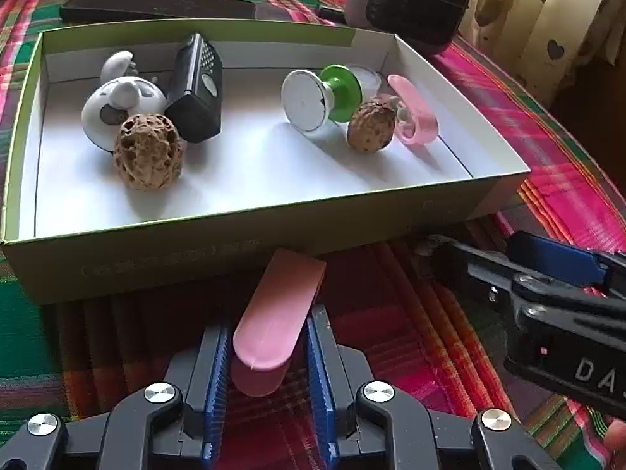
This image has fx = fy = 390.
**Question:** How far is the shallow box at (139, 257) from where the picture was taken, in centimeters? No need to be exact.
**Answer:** Approximately 11 cm

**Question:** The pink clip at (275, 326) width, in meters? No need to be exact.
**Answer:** Approximately 0.02 m

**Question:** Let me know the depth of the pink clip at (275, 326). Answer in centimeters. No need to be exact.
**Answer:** Approximately 11 cm

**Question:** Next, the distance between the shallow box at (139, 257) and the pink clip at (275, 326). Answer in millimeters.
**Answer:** Approximately 45 mm

